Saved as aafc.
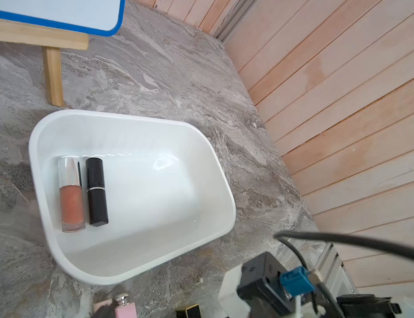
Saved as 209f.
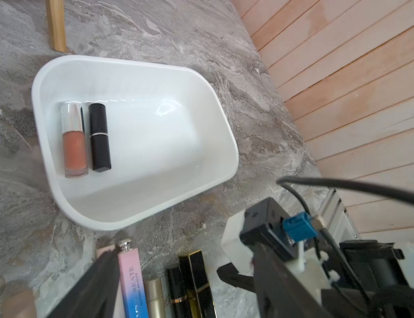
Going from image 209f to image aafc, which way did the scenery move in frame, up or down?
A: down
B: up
A
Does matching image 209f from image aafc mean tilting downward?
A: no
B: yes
B
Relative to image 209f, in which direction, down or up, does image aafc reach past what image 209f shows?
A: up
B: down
A
